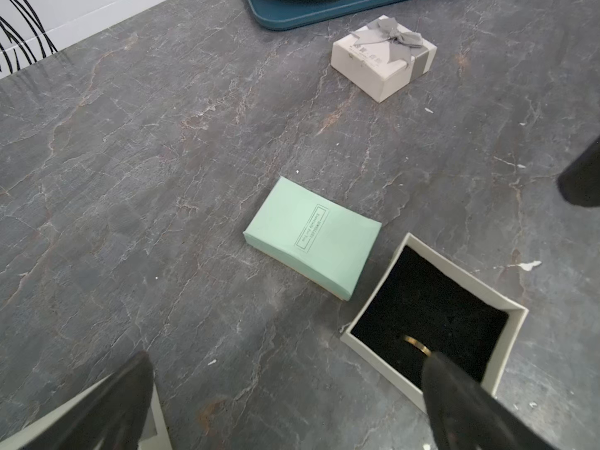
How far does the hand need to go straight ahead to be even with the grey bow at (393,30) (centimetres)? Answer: About 27.3 cm along the axis.
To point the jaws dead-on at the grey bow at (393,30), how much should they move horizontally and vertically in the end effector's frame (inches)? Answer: In the end effector's frame, pointing the fingers straight at the grey bow at (393,30) calls for a shift of 4.2 in to the right and 4.2 in up.
